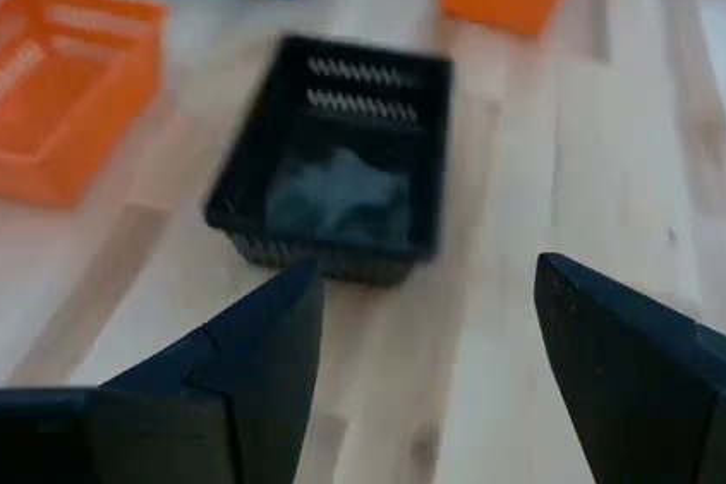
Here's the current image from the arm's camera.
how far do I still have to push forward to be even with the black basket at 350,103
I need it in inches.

11.0 in more.

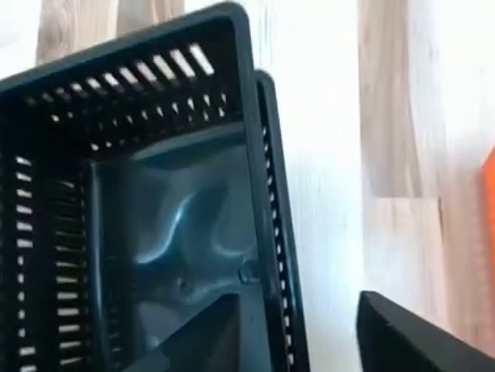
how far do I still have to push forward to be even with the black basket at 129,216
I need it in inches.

3.9 in more.

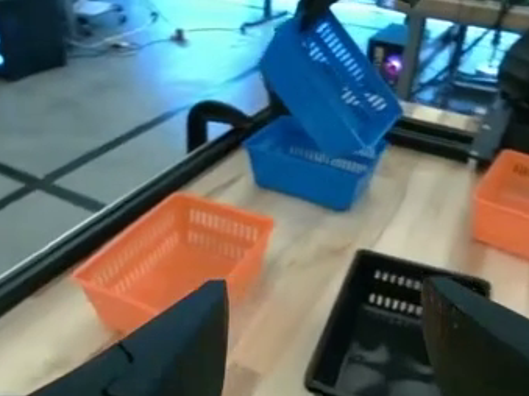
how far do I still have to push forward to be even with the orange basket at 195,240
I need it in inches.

15.0 in more.

